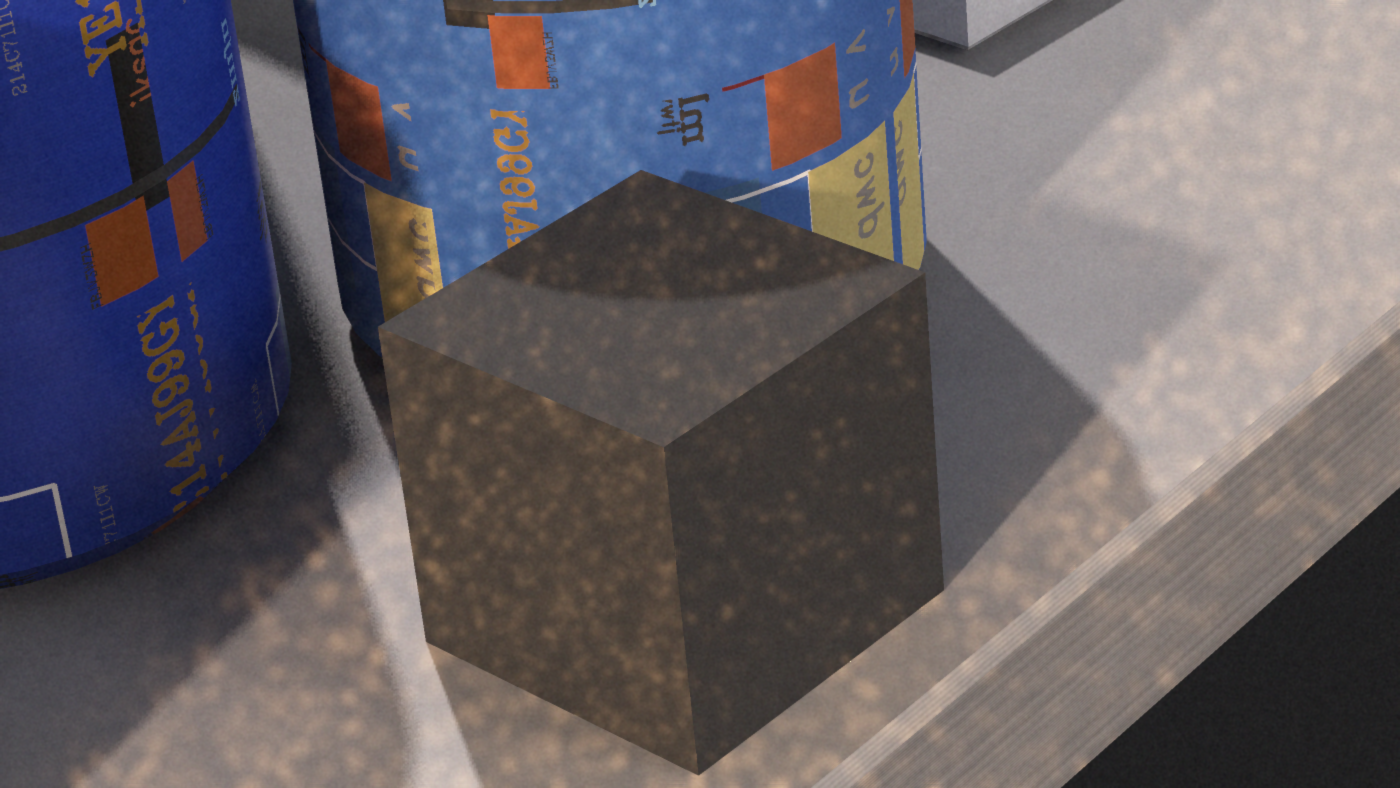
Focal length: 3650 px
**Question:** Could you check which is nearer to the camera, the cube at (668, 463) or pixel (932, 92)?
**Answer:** The cube at (668, 463)

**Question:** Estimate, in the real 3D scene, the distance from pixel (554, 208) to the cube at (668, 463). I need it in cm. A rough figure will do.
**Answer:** 7 centimeters

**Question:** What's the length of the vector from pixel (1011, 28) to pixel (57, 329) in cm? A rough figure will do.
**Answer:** 19 centimeters

